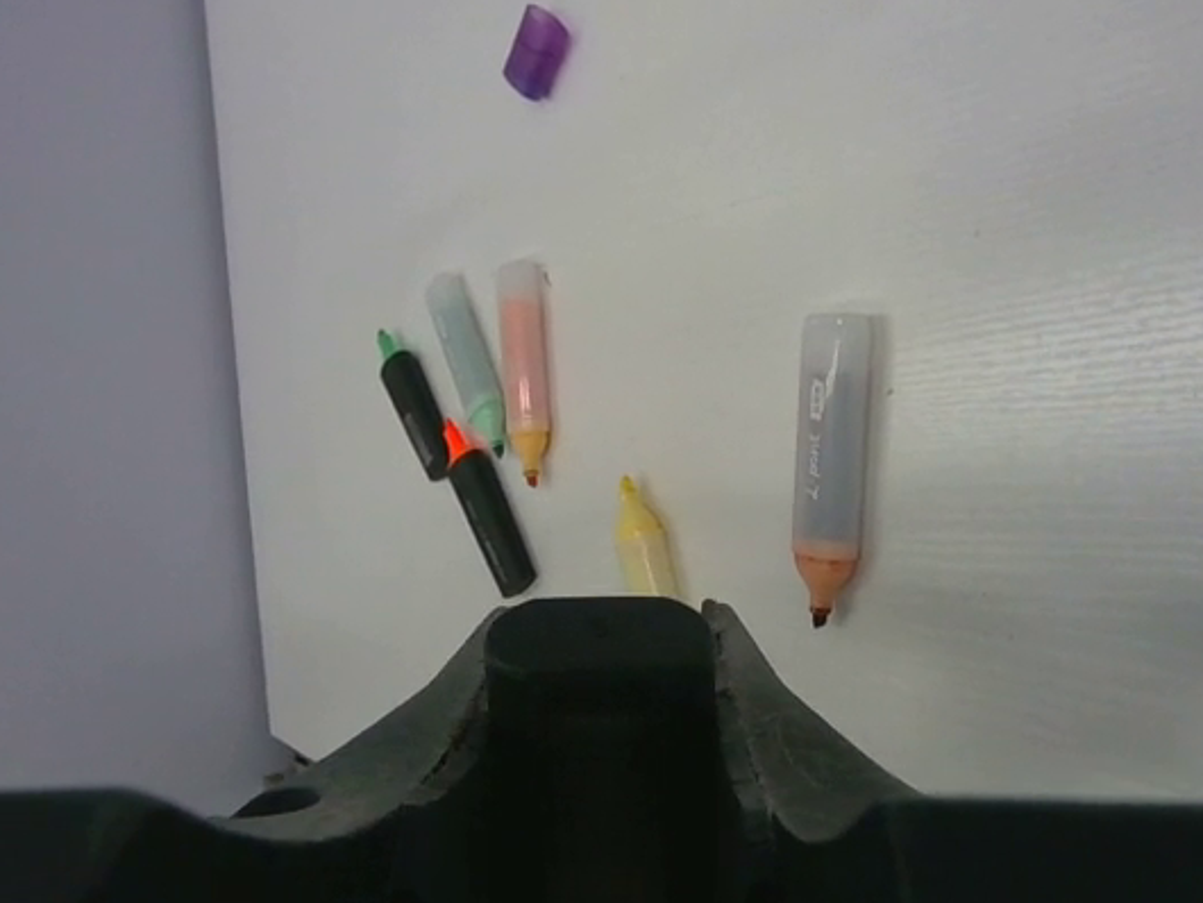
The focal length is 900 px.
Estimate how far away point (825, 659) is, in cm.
30.7
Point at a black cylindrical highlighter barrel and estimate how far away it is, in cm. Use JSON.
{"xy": [402, 373], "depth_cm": 49.2}
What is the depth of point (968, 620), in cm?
26.6
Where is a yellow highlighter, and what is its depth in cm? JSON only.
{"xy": [643, 550], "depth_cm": 35.5}
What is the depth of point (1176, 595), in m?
0.22
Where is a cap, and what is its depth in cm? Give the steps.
Pixel: (543, 39)
Endpoints: (522, 96), (551, 15)
Size in the image = sqrt((551 - 522)^2 + (96 - 15)^2) = 86 px
Actual size: about 3.5 cm
Distance from the camera = focal length * actual size / size in the image = 900 * 3.5 / 86 = 36.6 cm
